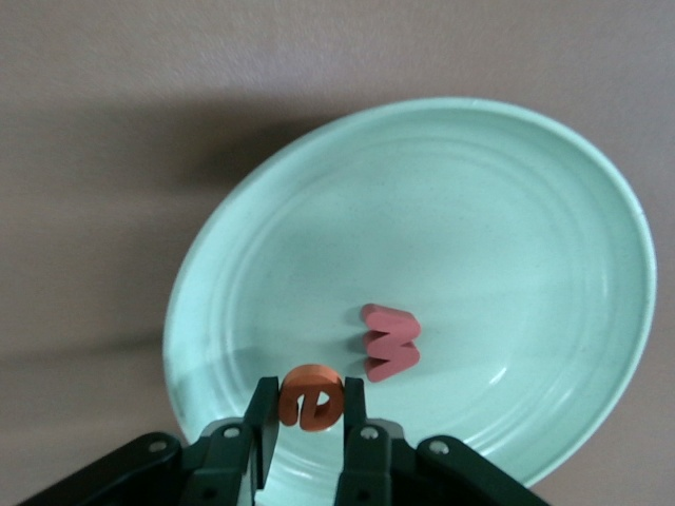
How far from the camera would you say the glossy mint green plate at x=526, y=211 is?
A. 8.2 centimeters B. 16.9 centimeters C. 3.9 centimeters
B. 16.9 centimeters
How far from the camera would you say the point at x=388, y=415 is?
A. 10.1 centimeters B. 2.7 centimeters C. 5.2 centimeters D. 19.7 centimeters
D. 19.7 centimeters
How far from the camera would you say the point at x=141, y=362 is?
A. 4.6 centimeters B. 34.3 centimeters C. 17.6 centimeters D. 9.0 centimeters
C. 17.6 centimeters
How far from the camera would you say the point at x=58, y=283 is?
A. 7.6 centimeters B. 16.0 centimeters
B. 16.0 centimeters
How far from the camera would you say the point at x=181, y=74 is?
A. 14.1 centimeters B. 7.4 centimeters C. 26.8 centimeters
A. 14.1 centimeters
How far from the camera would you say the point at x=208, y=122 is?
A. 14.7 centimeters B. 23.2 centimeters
A. 14.7 centimeters
